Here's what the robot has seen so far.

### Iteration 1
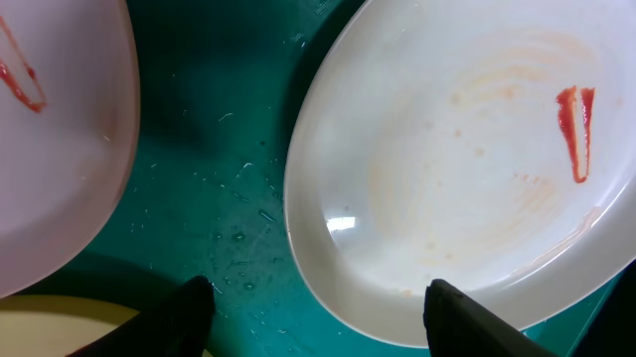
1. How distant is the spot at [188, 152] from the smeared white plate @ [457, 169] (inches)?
approx. 4.4 inches

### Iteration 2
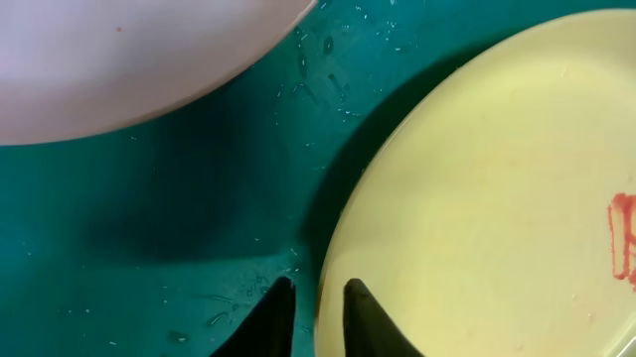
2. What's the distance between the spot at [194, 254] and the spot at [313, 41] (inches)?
approx. 3.0 inches
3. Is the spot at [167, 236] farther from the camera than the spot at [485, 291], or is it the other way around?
the spot at [485, 291]
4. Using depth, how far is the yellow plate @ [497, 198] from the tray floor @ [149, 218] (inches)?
approx. 4.8 inches
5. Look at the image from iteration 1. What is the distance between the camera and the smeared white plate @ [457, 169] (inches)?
approx. 5.6 inches
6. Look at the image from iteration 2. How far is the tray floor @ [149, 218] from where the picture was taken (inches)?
approx. 3.9 inches
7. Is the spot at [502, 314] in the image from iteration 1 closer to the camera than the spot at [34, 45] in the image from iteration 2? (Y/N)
N
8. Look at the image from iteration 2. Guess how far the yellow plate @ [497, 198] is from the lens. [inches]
approx. 4.8 inches
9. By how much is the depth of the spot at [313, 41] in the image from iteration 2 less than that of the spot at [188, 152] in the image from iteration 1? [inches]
0.9 inches
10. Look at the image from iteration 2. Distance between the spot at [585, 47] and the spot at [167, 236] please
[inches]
approx. 6.2 inches
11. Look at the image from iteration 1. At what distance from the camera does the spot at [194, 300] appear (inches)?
approx. 3.2 inches
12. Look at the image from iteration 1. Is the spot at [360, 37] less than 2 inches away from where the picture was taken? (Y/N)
N
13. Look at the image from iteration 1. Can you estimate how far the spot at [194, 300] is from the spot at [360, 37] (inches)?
approx. 3.8 inches
